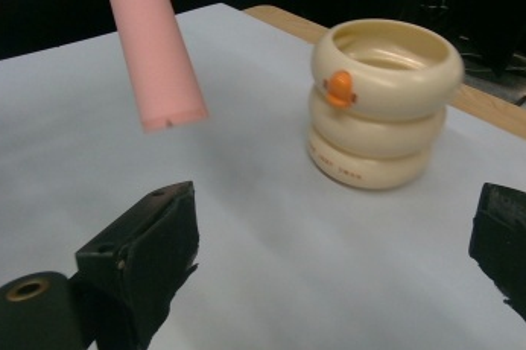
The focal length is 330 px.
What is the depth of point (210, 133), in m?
0.304
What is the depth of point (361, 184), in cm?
25.0
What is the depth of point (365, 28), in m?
0.248
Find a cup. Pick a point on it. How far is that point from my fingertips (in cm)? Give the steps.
Where the fingertips would meet: pixel (326, 201), depth ≈ 11.2 cm
Cup: pixel (385, 104), depth ≈ 19.9 cm
Ahead = object depth - fingertip depth = 19.9 - 11.2 = 8.7 cm
Right of the fingertips ≈ 4.2 cm
Down from the fingertips ≈ -5.3 cm
Total distance = sqrt(ahead^2 + right^2 + down^2) = sqrt(8.7^2 + 4.2^2 + (-5.3)^2) = 11.0 cm
